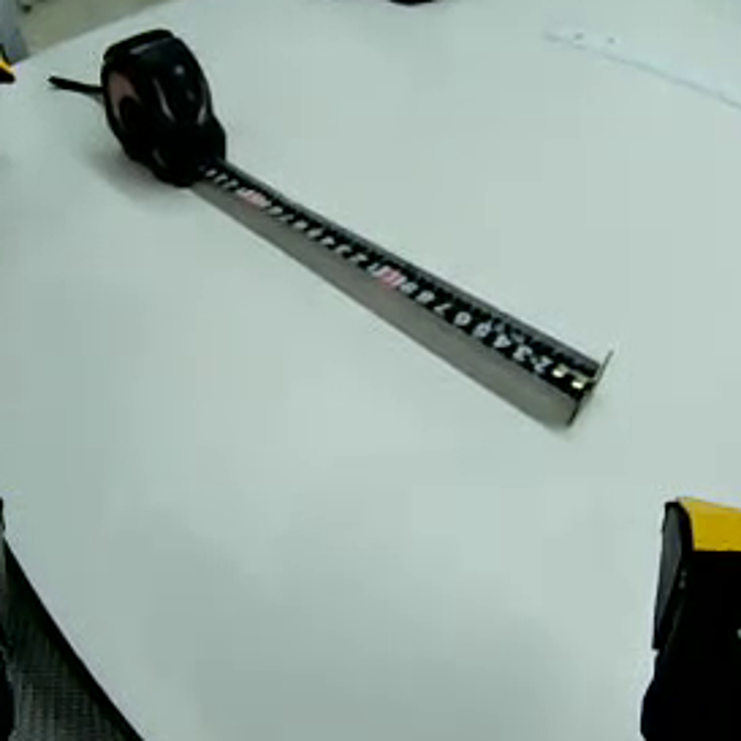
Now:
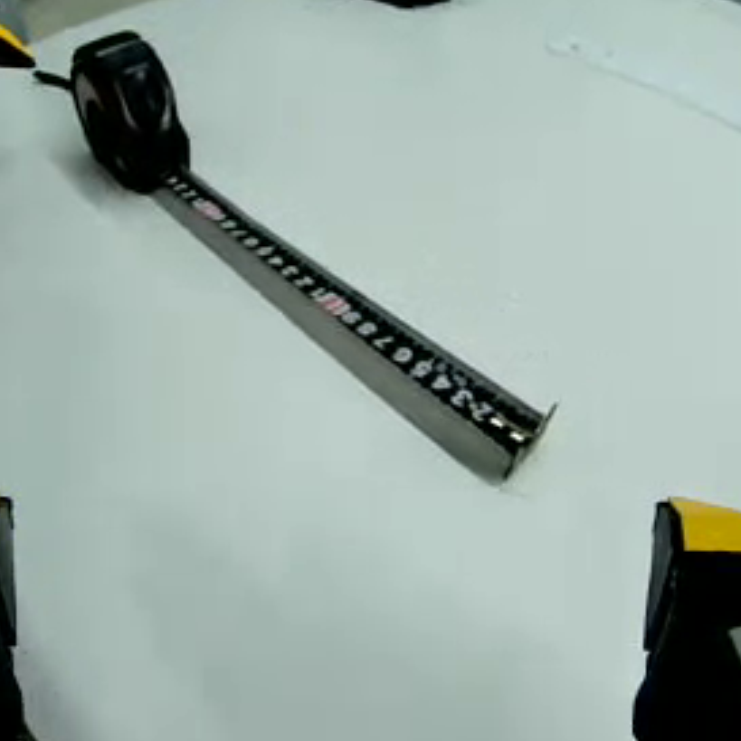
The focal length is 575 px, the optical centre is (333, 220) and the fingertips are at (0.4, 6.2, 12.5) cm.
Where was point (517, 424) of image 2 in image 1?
[578, 372]
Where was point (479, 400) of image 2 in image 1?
[538, 354]
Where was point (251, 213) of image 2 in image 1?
[294, 198]
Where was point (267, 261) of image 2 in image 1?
[319, 242]
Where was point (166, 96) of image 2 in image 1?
[203, 89]
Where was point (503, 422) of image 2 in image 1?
[564, 372]
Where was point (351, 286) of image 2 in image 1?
[404, 259]
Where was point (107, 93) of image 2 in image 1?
[145, 88]
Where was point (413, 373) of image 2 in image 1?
[475, 334]
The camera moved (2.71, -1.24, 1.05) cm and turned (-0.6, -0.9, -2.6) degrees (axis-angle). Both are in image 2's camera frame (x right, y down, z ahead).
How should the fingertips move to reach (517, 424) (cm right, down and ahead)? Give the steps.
Match in image 1: (578, 372)
Lens distortion: too large to triangulate
Estimated depth ≈ 19.0 cm
Right of the camera ≈ 6.6 cm
Down from the camera ≈ 7.3 cm
From the fingertips = (right, down, depth) − fingertips = (6.6, 7.3, 19.0) − (0.4, 6.2, 12.5) = (6.2, 1.1, 6.5) cm
Is that point where the fingertips would close? no
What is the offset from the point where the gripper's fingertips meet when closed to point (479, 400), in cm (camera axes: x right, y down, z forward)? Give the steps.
Match in image 1: (538, 354)
Lens distortion: too large to triangulate
Estimated depth ≈ 20.0 cm
Right of the camera ≈ 5.4 cm
Down from the camera ≈ 6.7 cm
From the fingertips = (right, down, depth) − fingertips = (5.4, 6.7, 20.0) − (0.4, 6.2, 12.5) = (5.0, 0.5, 7.5) cm
Is that point where the fingertips would close? no
